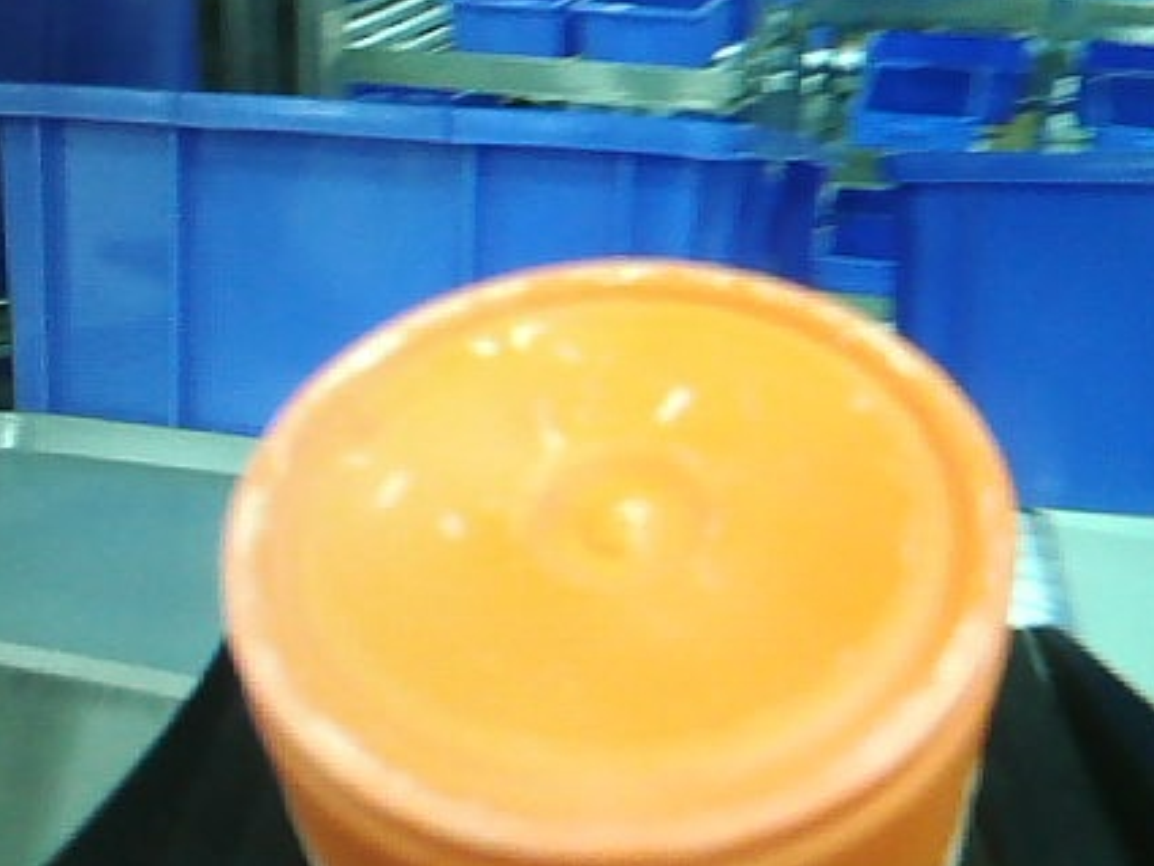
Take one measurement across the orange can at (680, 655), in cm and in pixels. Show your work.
Real span: about 4.4 cm
Edges: (234, 655), (1008, 655)
Span in pixels = 1008 - 234 = 774 px
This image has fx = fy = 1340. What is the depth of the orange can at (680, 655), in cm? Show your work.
Depth = focal length * real span / span in pixels = 1340 * 4.4 / 774 = 7.6 cm
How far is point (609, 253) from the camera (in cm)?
51.9
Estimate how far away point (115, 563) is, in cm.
45.7
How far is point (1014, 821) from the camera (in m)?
0.087
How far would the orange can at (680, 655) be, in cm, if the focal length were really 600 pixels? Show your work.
Depth = focal length * real span / span in pixels = 600 * 4.4 / 774 = 3.4 cm
